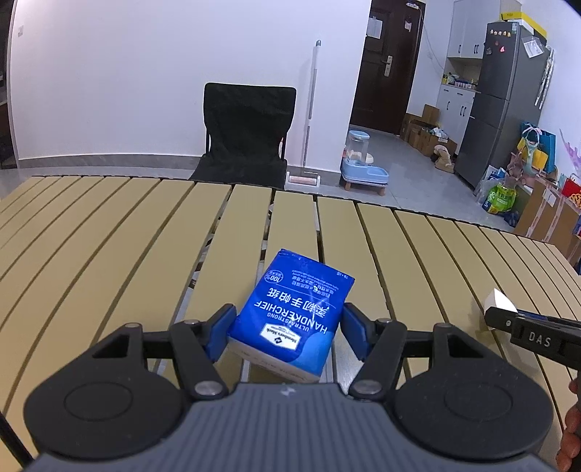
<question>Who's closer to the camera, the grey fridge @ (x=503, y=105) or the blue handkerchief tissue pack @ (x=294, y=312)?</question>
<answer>blue handkerchief tissue pack</answer>
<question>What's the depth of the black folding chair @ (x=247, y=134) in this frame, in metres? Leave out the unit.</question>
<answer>1.008</answer>
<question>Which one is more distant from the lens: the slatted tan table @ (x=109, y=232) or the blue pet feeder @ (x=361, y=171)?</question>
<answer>blue pet feeder</answer>
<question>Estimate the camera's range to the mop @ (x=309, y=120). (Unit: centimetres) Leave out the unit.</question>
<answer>140.1</answer>
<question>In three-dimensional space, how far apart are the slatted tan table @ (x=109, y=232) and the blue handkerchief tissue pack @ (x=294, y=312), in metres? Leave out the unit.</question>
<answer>0.250</answer>
